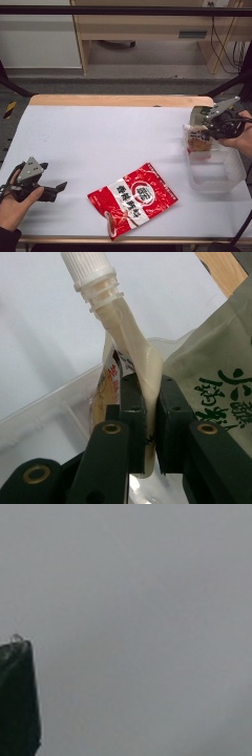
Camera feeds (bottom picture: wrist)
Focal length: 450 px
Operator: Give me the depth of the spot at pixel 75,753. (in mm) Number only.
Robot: 162
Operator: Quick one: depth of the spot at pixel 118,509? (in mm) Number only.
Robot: 242
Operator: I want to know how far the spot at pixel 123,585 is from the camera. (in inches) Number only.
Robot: 8.2
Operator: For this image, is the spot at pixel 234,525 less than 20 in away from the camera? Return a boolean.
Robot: True
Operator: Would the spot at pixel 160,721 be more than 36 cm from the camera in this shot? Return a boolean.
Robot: False
